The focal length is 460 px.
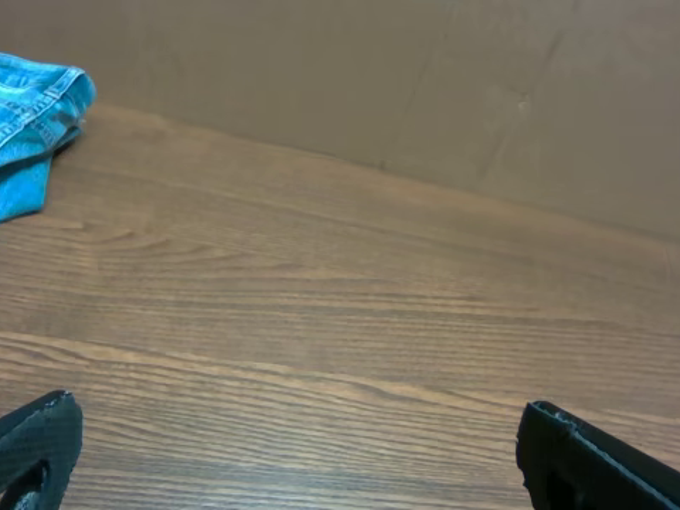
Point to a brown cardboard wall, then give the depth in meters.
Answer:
[415, 71], 0.576 meters

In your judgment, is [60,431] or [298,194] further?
[298,194]

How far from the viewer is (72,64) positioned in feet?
1.681

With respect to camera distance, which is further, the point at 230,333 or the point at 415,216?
the point at 415,216

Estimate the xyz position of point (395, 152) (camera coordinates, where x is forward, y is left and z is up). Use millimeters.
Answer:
(641, -76, 141)

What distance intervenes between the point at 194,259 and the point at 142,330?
3.46 inches

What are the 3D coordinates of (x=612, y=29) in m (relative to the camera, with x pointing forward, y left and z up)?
(0.577, -0.327, 0.272)

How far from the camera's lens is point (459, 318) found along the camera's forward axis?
430 mm

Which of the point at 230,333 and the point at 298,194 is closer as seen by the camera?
the point at 230,333

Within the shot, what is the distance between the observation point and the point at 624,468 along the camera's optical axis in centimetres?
7.0

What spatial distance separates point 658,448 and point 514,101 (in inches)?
16.83

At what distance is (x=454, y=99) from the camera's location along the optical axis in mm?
606

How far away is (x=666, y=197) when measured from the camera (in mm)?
755

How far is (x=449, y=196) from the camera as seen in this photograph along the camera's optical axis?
2.152 ft

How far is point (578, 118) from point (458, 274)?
0.326 m

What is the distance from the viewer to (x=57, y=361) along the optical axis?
257 mm

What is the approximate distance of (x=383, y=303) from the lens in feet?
1.335

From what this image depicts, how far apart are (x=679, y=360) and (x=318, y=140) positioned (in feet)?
1.558
